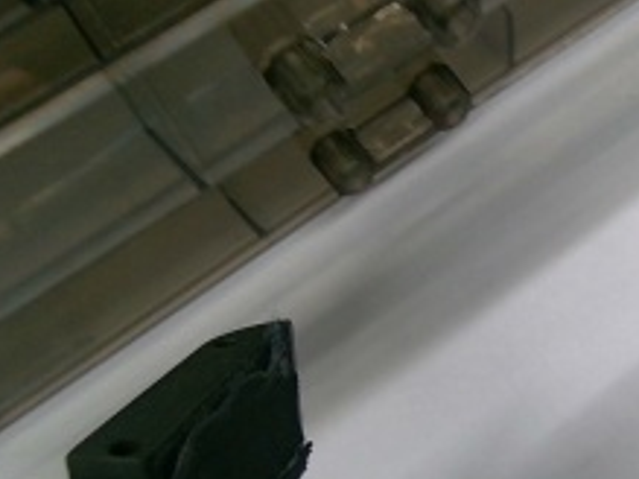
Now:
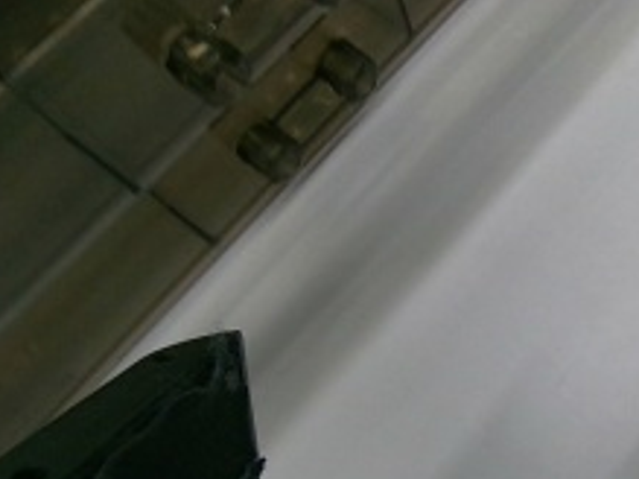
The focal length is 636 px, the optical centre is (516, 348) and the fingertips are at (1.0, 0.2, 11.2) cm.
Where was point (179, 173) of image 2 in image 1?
[248, 172]
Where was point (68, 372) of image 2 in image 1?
[88, 335]
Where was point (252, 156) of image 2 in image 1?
[324, 162]
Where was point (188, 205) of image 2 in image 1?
[247, 199]
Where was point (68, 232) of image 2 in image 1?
[123, 212]
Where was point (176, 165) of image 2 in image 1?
[248, 166]
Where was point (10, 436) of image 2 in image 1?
[15, 386]
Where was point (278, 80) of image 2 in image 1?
[371, 96]
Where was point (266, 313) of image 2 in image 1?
[309, 307]
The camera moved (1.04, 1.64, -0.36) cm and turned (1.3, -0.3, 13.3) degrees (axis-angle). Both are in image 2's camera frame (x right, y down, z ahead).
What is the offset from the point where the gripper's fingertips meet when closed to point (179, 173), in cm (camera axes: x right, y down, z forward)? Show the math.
In image 1: (248, 172)
Lens distortion: small
With the camera's turn undone = (248, 172) rotated by (-1.3, 0.3, -13.3) degrees = (222, 253)
Parallax in y = 253 - 173 = 80 px
Pixels from centre = 253 - 348 = -95 px
Depth = (focal length * move down - pixels from centre * move ahead) / parallax = (636 * 1.64 - (-95) * (-0.36)) / 80 = (1043.04 - 34.2) / 80 = 1008.84 / 80 = 12.6 cm
Right of the camera = (x - centre x) * depth / focal length = (179 - 516) * 12.6 / 636 = -6.7 cm
Down from the camera = (y - centre y) * depth / focal length = (173 - 348) * 12.6 / 636 = -3.5 cm
From the fingertips = (right, down, depth) - fingertips = (-6.7, -3.5, 12.6) - (1.0, 0.2, 11.2) = (-7.7, -3.7, 1.4) cm
Is that point where the fingertips would close? no
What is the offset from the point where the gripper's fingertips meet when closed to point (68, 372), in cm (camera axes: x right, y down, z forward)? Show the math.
In image 1: (88, 335)
Lens distortion: small
With the camera's turn undone = (88, 335) rotated by (-1.3, 0.3, -13.3) degrees = (102, 448)
Parallax in y = 448 - 372 = 76 px
Pixels from centre = 448 - 348 = 100 px
Depth = (focal length * move down - pixels from centre * move ahead) / parallax = (636 * 1.64 - 100 * (-0.36)) / 76 = (1043.04 - (-36)) / 76 = 1079.04 / 76 = 14.2 cm
Right of the camera = (x - centre x) * depth / focal length = (68 - 516) * 14.2 / 636 = -10.0 cm
Down from the camera = (y - centre y) * depth / focal length = (372 - 348) * 14.2 / 636 = 0.5 cm
From the fingertips = (right, down, depth) - fingertips = (-10.0, 0.5, 14.2) - (1.0, 0.2, 11.2) = (-11.0, 0.3, 3.0) cm
Is that point where the fingertips would close? no
